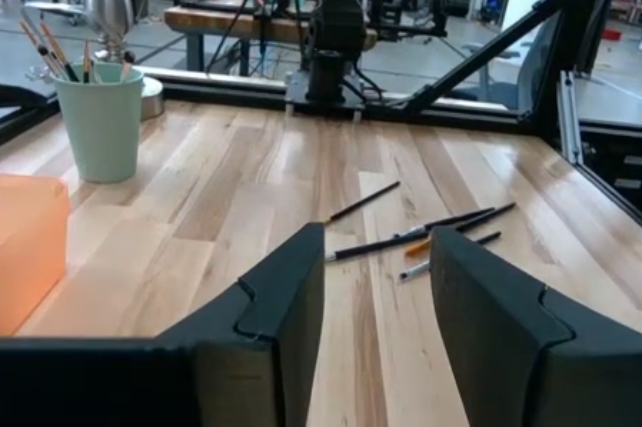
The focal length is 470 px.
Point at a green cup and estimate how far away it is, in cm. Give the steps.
Pixel: (100, 104)
Edges: (67, 133), (139, 114)
Size in pixels = sqrt((139 - 67)^2 + (133 - 114)^2) = 74 px
True size: about 6.9 cm
Distance = focal length * true size / size in pixels = 470 * 6.9 / 74 = 43.8 cm
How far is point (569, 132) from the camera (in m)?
0.714
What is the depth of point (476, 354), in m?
0.081
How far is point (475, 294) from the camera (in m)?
0.080
